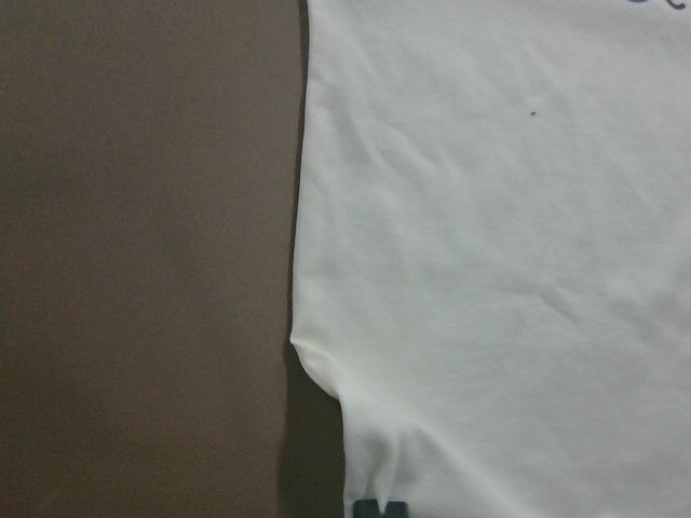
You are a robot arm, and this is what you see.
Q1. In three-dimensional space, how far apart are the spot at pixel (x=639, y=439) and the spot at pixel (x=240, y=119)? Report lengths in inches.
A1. 7.7 in

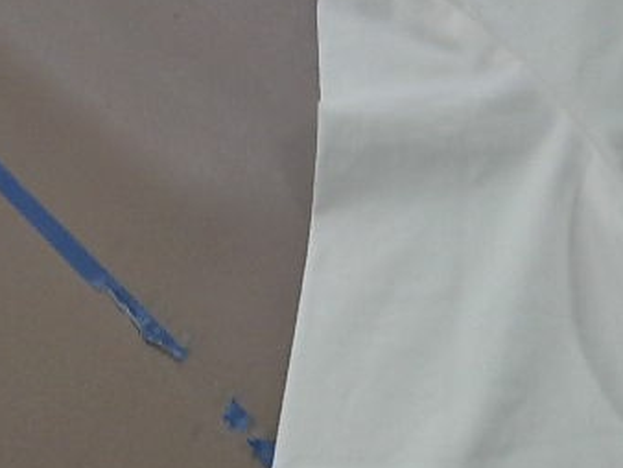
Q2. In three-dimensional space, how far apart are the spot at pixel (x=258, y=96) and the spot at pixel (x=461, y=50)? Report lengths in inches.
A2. 3.7 in

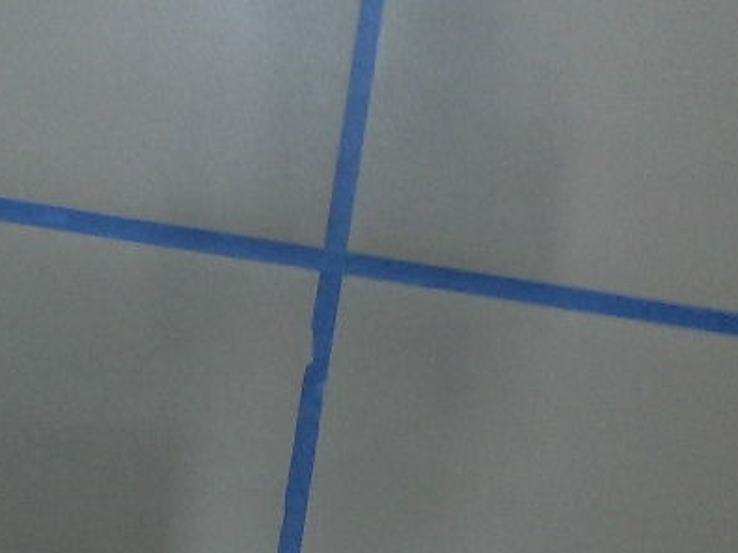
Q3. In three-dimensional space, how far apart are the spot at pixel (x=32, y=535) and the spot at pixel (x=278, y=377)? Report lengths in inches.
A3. 4.8 in

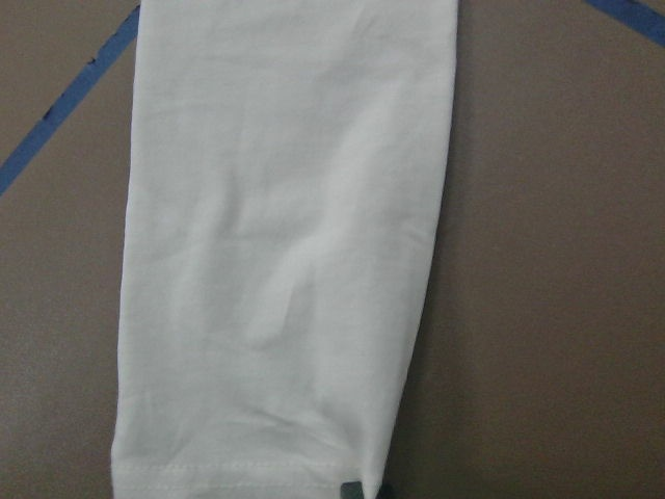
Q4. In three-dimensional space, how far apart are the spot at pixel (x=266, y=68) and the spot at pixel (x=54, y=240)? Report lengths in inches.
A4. 4.2 in

